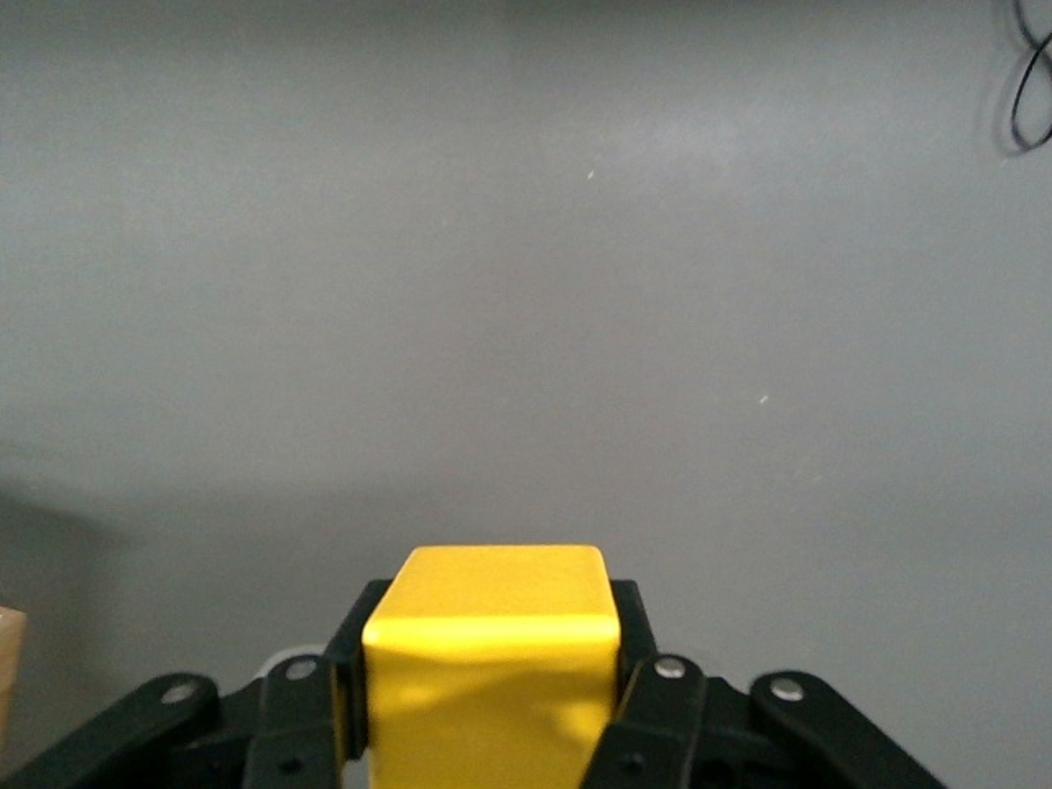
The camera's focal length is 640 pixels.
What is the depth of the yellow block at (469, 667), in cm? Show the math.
Physical span ≈ 4.8 cm
Edge pixels: (367, 667), (615, 667)
Span in the image = 615 − 367 = 248 px
Depth = focal length × physical span ÷ span in the image = 640 × 4.8 ÷ 248 = 12.4 cm
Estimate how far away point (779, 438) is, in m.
0.543
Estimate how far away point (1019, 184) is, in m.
0.501
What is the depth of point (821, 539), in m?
0.559
